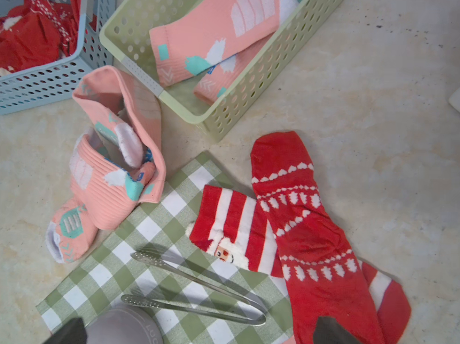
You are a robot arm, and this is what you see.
Q: With pixel x growing to the right, is the x of the salmon-pink sock @ (239, 14) minus the x of the fuzzy red sock @ (328, 287) negative or positive?
A: negative
Q: If the arm must grab whichever item is horizontally nearer the left edge of the image, which does it take, the salmon-pink sock @ (239, 14) or the fuzzy red sock @ (328, 287)?
A: the salmon-pink sock
Q: If you pan a magnifier downward starting at the photo's top edge, which of the fuzzy red sock @ (328, 287) or the salmon-pink sock @ (239, 14) does it pass over first?
A: the salmon-pink sock
